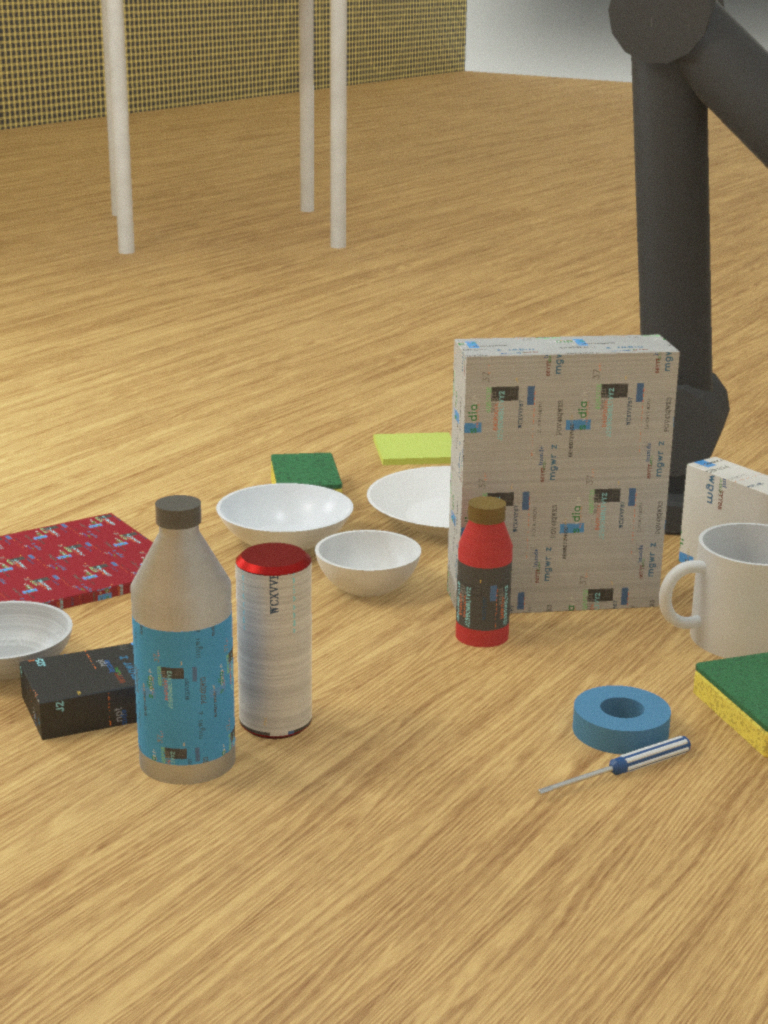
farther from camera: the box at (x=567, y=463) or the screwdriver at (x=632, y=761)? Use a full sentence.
Comparing the box at (x=567, y=463) with the screwdriver at (x=632, y=761), the object at greater depth is the box.
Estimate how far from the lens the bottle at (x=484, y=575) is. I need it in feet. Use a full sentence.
Looking through the camera, the bottle at (x=484, y=575) is about 4.0 ft away.
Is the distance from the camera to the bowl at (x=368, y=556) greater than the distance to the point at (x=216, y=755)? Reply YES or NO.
YES
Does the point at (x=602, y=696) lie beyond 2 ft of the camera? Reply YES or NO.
YES
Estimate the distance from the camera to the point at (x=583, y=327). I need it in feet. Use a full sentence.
The z-distance from the camera to the point at (x=583, y=327) is 7.4 ft.
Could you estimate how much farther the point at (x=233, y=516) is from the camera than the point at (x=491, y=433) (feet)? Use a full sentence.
Relative to the camera, the point at (x=233, y=516) is deeper than the point at (x=491, y=433) by 0.7 ft.
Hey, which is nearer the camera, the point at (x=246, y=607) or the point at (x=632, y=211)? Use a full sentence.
Looking at the point at (x=246, y=607) and the point at (x=632, y=211), the camera sits closer to the point at (x=246, y=607).
